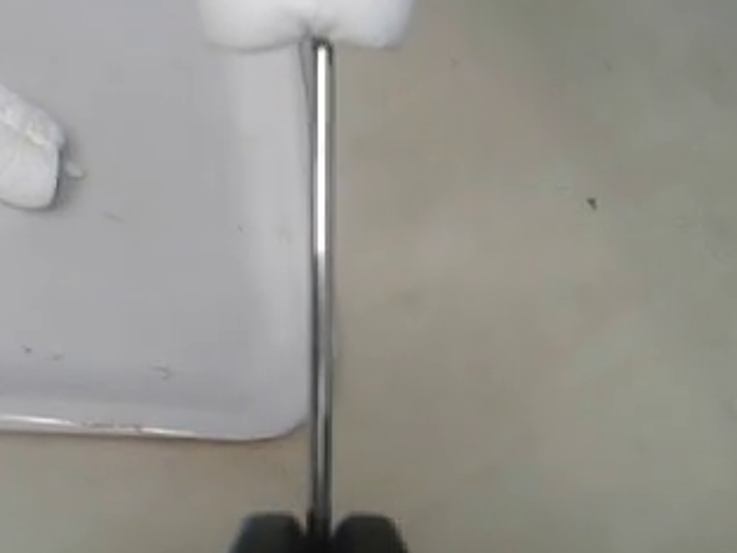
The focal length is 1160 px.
- Tell me the distance from the camera to the spot at (674, 382). No need to be exact. Tell me briefly.
- 413 millimeters, roughly.
- What's the distance to the spot at (516, 135) from the camera position? No need to be exact. Tell me briefly.
- 402 millimeters from the camera.
- please estimate depth for the spot at (123, 201)
No need to be exact. Tell me briefly.
- 279 millimeters from the camera.
